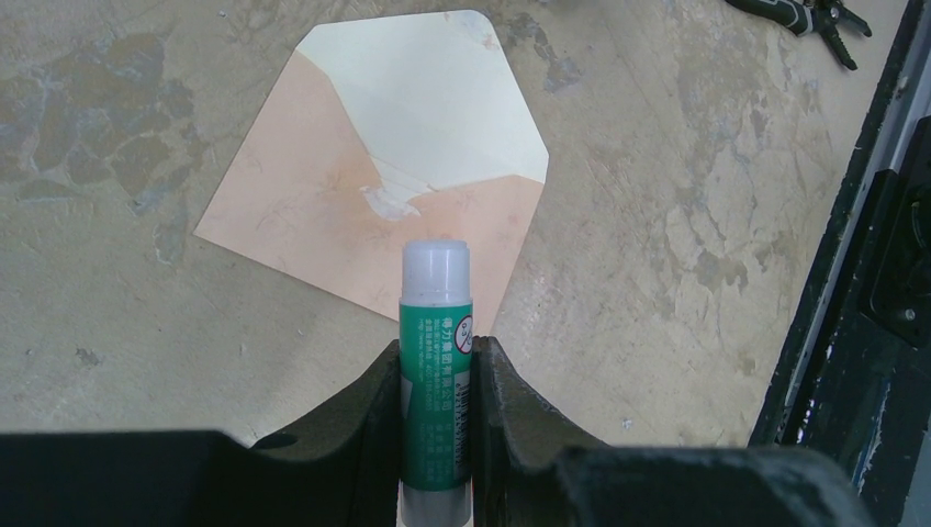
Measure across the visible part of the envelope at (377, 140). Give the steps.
Real size ≈ 16.1 cm
Edge pixels: (269, 95), (535, 208)
Size in the image = √((535 − 269)² + (208 − 95)²) = 289 px
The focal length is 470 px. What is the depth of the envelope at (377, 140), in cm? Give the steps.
Depth = focal length × real size ÷ size in the image = 470 × 16.1 ÷ 289 = 26.2 cm
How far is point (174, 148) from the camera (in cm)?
23.2
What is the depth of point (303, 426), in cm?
8.0
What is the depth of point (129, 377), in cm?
21.6
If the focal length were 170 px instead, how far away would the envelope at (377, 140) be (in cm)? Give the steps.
Depth = focal length × real size ÷ size in the image = 170 × 16.1 ÷ 289 = 9.5 cm
